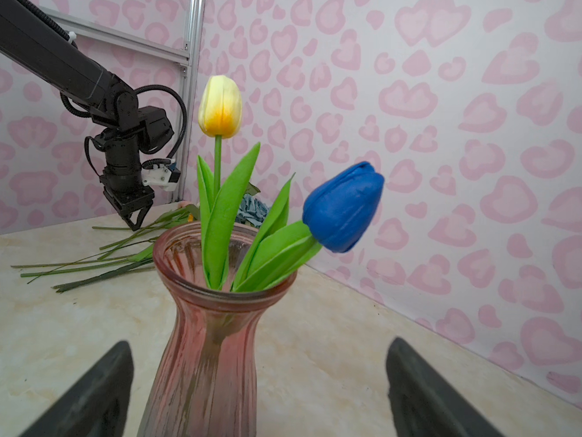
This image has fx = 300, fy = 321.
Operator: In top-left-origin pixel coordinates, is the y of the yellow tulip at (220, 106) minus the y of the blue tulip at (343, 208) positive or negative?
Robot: Negative.
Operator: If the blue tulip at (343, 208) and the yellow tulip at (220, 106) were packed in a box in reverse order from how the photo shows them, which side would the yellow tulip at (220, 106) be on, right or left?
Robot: Right.
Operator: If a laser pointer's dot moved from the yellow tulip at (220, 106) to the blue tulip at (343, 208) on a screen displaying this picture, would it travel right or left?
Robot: Right.
